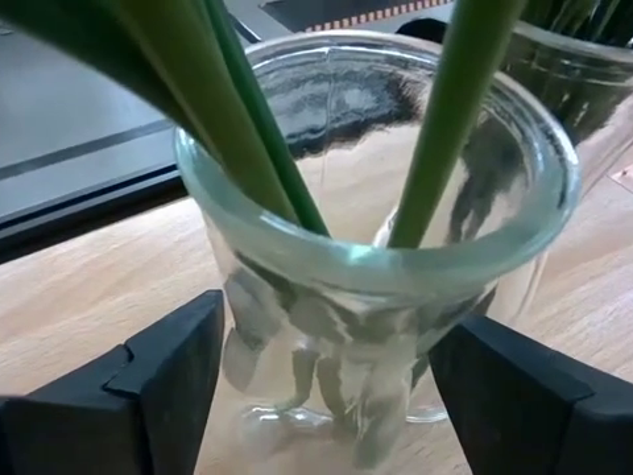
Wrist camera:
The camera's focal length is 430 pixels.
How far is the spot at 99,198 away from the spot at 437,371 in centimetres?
about 22.5 cm
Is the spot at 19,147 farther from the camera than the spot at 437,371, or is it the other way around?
the spot at 19,147
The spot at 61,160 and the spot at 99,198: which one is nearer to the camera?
the spot at 99,198
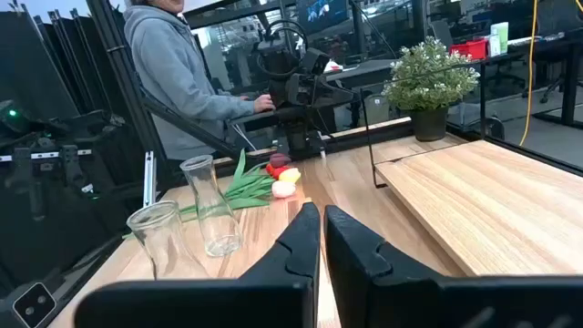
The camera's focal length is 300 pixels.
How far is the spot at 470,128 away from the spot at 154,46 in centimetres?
about 84.2 cm
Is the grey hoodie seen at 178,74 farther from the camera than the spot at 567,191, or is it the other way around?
the grey hoodie seen at 178,74
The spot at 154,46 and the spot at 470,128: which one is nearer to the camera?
the spot at 470,128
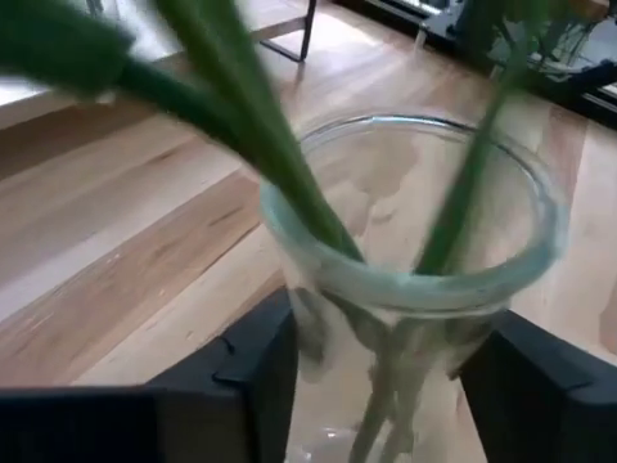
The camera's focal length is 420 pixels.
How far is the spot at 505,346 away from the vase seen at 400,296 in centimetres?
about 2.9 cm
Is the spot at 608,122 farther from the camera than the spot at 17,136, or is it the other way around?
the spot at 608,122
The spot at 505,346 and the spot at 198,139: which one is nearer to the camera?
the spot at 505,346
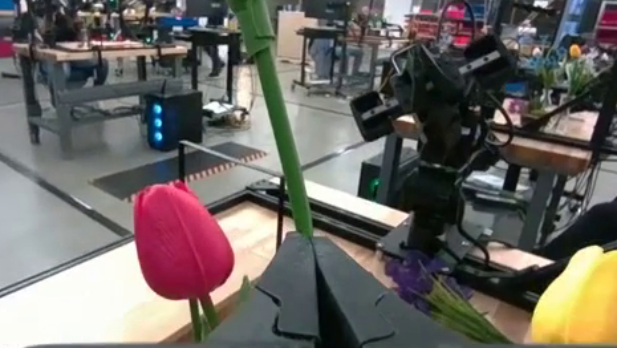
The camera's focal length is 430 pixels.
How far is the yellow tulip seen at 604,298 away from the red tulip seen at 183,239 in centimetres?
about 14.0 cm
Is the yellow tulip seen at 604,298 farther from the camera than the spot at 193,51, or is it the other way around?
the spot at 193,51
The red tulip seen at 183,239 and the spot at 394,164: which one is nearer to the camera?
the red tulip seen at 183,239
